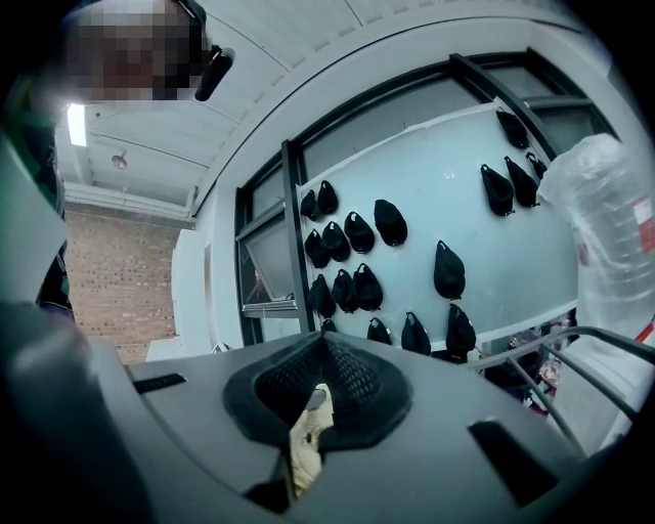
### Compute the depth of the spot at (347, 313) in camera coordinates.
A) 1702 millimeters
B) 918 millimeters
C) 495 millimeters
B

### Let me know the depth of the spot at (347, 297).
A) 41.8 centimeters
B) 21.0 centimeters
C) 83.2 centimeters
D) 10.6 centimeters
C

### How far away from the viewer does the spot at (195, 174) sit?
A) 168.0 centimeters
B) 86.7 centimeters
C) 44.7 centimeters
A

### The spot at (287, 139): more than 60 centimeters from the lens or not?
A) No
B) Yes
B

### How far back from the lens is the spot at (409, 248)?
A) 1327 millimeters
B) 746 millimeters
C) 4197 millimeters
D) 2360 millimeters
B

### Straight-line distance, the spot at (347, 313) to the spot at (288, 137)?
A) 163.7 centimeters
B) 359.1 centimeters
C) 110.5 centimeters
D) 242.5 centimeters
A

